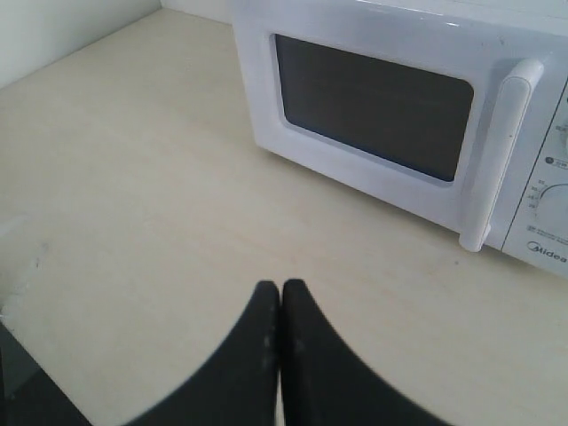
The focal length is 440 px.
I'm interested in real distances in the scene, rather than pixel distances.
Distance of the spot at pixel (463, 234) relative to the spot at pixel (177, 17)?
About 93.6 centimeters.
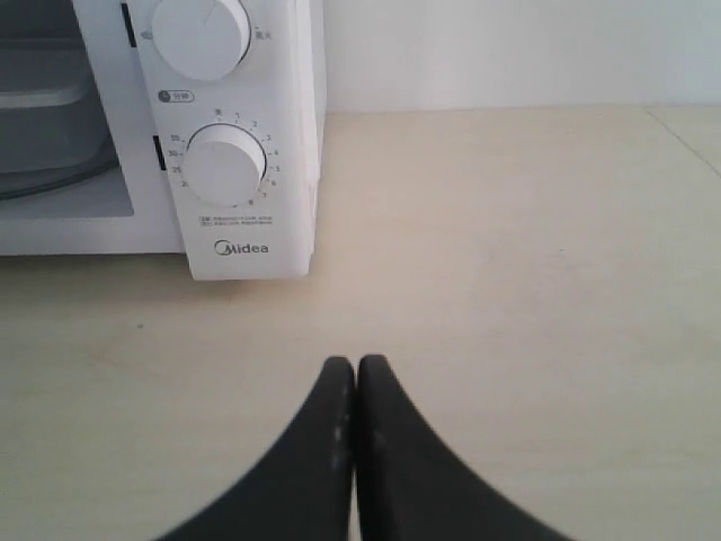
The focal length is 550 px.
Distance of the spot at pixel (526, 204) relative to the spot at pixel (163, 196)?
About 30.6 centimeters.
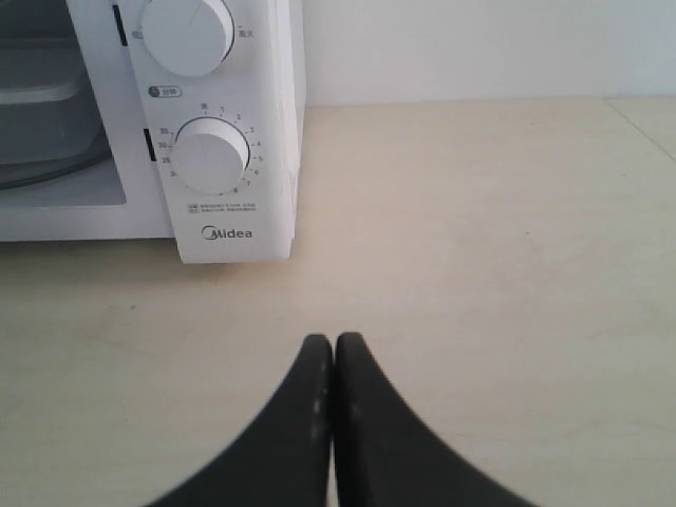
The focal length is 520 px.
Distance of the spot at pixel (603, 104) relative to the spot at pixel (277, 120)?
About 50.2 centimeters.
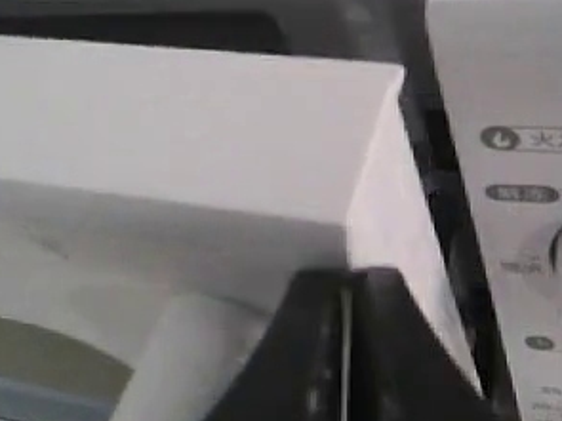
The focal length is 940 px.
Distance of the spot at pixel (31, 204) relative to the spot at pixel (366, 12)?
About 7.4 centimeters.
